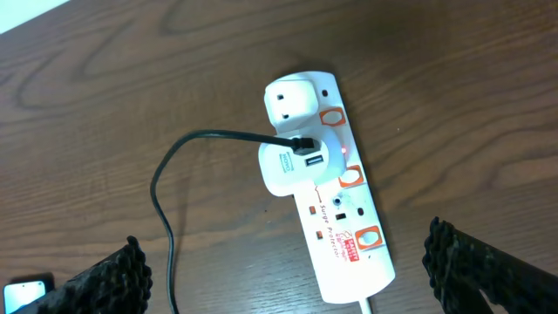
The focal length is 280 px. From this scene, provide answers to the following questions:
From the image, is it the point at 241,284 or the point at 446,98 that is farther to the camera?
the point at 241,284

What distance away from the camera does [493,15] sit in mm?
257

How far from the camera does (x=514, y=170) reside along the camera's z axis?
244 millimetres

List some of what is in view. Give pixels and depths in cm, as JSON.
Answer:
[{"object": "white plug", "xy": [292, 166], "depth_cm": 22.9}, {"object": "strip", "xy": [349, 230], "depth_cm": 24.6}]

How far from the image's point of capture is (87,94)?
14.19 inches

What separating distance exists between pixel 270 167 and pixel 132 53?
0.249m

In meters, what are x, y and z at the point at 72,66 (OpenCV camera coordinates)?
(-0.269, -0.118, 0.370)

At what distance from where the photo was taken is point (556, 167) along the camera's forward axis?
9.34 inches

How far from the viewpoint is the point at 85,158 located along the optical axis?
1.160 feet

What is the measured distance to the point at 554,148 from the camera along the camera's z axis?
239mm

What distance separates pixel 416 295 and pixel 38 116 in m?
0.498

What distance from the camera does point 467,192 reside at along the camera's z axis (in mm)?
252

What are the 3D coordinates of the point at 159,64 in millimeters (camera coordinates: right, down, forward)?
(-141, -110, 338)

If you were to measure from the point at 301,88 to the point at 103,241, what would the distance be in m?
0.295

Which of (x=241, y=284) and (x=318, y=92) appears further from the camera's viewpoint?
(x=241, y=284)

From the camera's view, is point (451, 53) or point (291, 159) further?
point (451, 53)

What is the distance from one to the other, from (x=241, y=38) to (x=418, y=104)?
198 mm

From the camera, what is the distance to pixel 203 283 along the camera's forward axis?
304 mm
